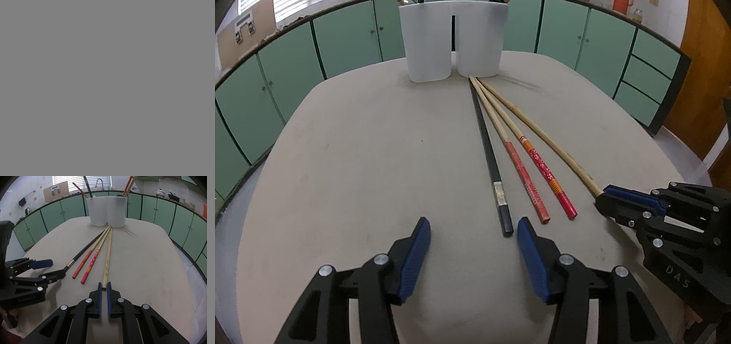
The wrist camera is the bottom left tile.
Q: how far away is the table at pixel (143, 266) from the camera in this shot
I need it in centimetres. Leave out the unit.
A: 14.8
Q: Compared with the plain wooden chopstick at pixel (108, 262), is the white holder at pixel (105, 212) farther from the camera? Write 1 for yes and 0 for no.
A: 1
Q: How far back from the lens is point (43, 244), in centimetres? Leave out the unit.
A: 25.8
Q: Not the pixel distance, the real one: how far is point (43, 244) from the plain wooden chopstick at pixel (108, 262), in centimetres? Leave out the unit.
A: 27.3
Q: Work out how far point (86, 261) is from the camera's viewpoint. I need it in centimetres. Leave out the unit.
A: 16.8
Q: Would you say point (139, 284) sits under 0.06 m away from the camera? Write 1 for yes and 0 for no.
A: 0
